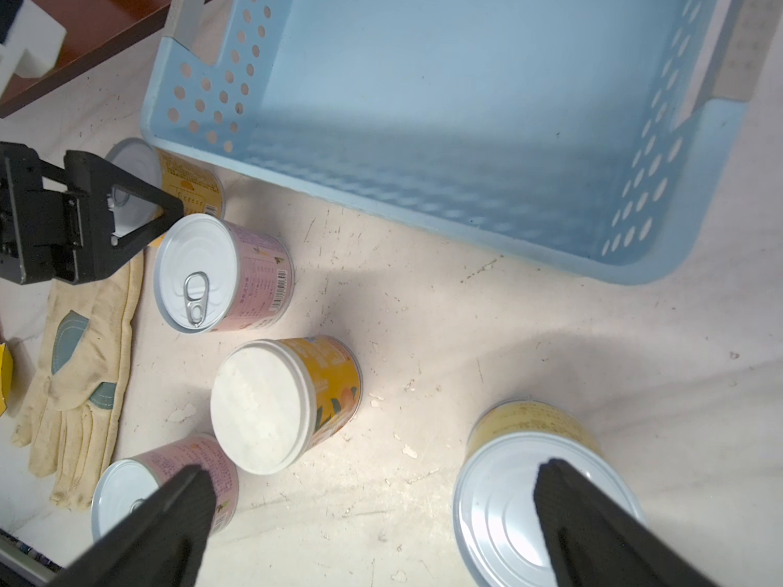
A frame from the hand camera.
**Question:** The light blue basket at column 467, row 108 - right of the hand or not? Format: JSON
**Answer:** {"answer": true}

**Question:** From the fingertips, how far forward (along the gripper axis) is the light blue basket, in metres? Format: JSON
**Answer:** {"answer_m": 0.194}

**Question:** vertical gripper-frame offset to the light blue basket, in metres? Format: JSON Count up as positive.
**Answer:** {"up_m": 0.080}

